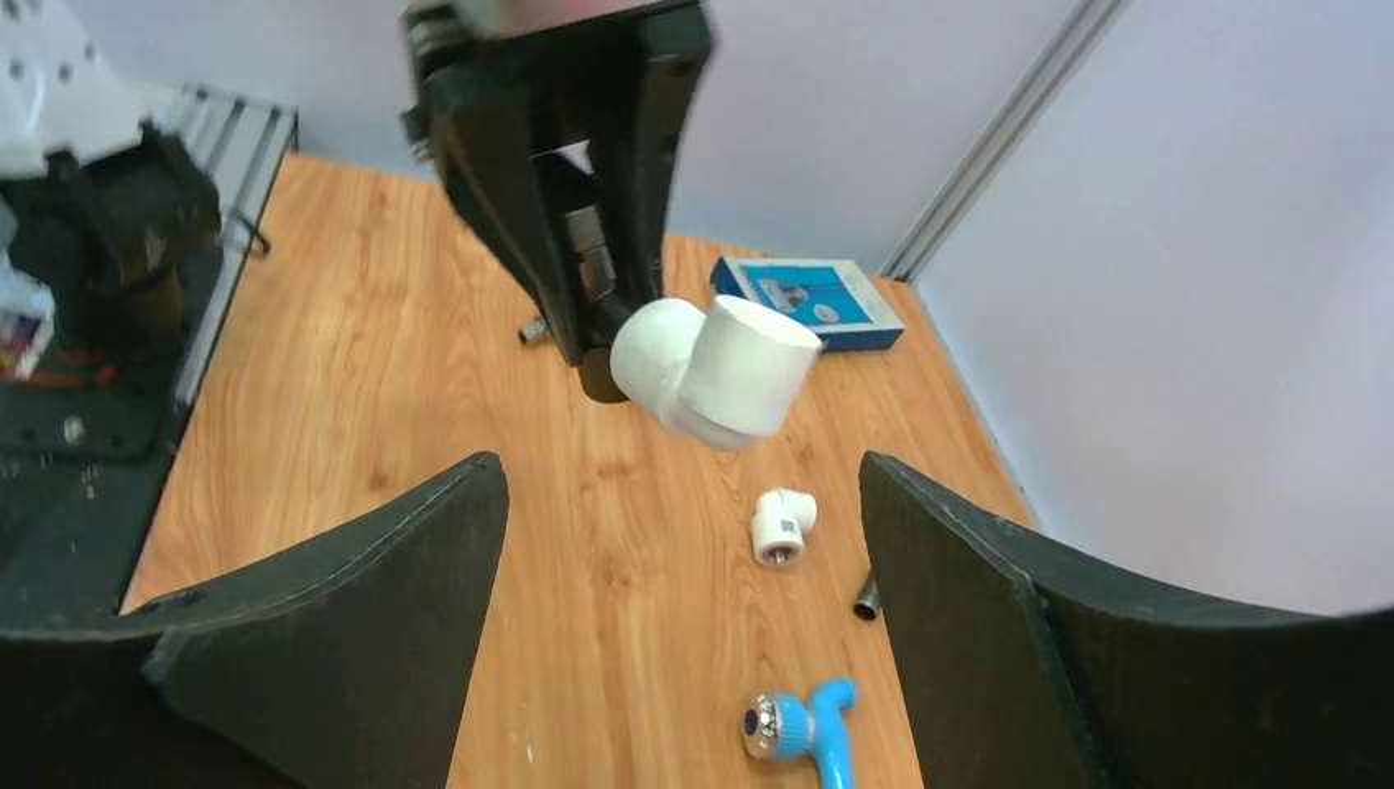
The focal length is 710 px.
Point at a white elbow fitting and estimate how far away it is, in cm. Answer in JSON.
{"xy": [786, 508], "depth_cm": 53.5}
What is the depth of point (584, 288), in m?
0.25
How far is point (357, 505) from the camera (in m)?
0.45
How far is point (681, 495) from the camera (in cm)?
55.0
